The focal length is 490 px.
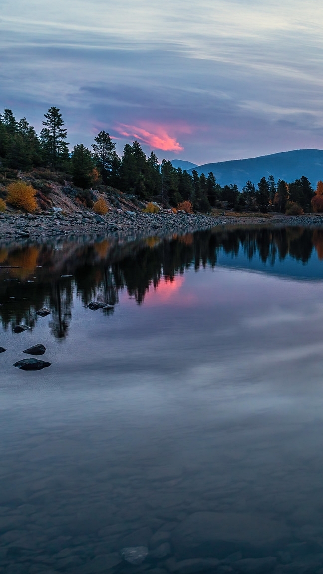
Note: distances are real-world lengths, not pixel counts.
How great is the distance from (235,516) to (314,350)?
7958mm

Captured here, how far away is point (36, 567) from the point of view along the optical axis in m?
5.27

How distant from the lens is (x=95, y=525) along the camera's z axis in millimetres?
5867

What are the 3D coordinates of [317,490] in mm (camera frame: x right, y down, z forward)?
(2070, 2700, 6500)

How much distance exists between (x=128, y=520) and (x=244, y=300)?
1636cm

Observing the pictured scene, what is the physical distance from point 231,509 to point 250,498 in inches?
14.0

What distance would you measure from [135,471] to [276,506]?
6.55 ft

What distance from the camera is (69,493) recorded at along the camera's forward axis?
21.4 ft

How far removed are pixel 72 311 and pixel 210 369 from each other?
8.35 meters

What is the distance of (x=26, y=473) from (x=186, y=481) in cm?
229

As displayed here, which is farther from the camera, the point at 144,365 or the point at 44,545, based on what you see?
the point at 144,365

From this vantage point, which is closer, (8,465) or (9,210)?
(8,465)

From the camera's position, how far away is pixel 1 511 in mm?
6121

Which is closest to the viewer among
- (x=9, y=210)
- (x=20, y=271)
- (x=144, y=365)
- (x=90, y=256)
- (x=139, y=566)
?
(x=139, y=566)

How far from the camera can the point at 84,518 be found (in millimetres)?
6000

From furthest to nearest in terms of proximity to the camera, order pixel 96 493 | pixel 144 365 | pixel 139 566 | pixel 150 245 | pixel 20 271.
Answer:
1. pixel 150 245
2. pixel 20 271
3. pixel 144 365
4. pixel 96 493
5. pixel 139 566

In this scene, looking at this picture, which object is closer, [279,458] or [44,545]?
[44,545]

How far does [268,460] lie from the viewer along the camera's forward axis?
286 inches

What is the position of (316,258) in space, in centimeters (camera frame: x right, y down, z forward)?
(1277, -232, 4022)

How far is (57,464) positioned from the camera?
7184 mm

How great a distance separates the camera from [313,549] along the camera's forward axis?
5461 millimetres

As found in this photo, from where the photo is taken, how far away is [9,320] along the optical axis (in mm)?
16531

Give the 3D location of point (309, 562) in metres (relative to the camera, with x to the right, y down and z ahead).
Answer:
(1.60, 2.98, 5.29)
